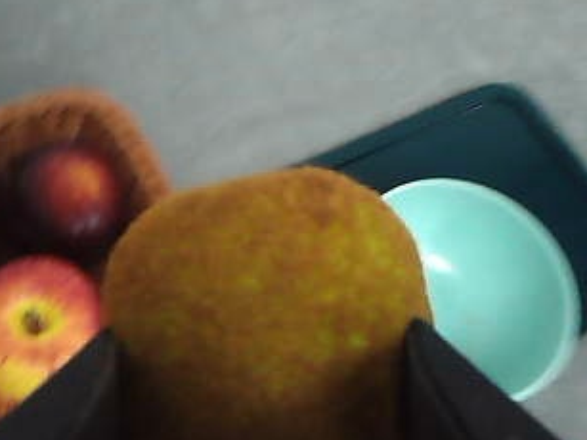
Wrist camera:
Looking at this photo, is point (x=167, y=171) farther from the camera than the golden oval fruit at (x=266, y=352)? yes
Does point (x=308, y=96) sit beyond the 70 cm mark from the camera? no
